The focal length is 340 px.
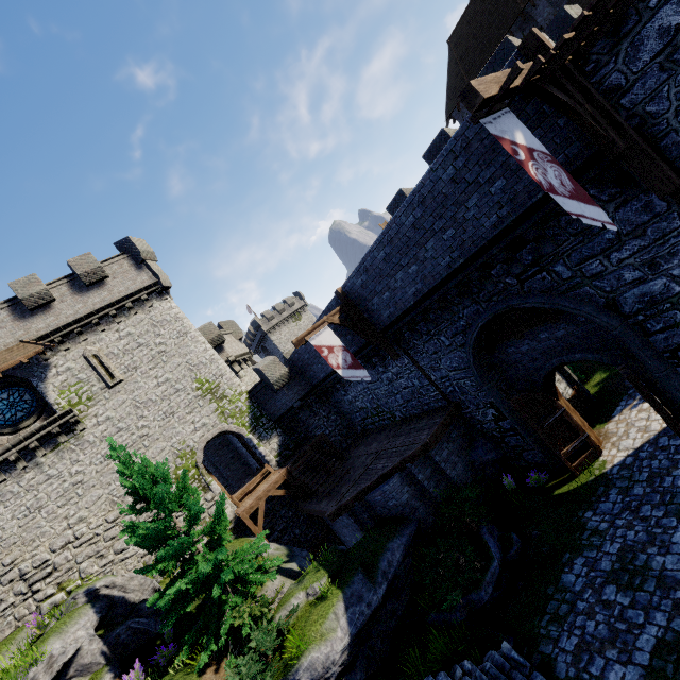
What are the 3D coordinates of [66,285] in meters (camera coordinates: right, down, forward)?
(-16.23, -3.25, 20.17)

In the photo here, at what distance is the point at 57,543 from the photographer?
1587 cm

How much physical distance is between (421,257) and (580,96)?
17.9 ft

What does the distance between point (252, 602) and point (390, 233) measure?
13437 mm

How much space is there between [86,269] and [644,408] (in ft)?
93.1

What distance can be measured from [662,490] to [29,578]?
24265mm

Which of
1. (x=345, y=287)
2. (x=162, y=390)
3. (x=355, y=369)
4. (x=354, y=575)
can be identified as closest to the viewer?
(x=354, y=575)

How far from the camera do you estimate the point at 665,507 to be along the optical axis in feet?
29.5

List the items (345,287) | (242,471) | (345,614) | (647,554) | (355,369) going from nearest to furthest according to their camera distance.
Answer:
(647,554) → (345,614) → (355,369) → (345,287) → (242,471)

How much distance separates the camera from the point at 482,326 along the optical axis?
448 inches

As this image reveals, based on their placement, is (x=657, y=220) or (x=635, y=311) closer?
(x=657, y=220)

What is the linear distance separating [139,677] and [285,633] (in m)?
5.04

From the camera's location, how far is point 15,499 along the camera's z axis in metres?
16.2

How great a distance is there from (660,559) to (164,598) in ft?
43.8

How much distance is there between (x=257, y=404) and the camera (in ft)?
73.1

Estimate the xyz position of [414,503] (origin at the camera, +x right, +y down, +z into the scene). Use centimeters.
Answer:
(294, 640, 1335)

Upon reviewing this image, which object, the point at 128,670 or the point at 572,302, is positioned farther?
the point at 128,670

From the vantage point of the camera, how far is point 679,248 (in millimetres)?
7184

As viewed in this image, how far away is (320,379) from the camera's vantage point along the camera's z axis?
21.2m

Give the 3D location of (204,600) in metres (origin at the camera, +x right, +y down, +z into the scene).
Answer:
(-5.57, 10.72, 13.97)

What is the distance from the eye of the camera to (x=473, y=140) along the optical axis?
8242 millimetres

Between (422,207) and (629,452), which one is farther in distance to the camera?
(629,452)

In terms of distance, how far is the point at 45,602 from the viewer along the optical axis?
14.8 meters
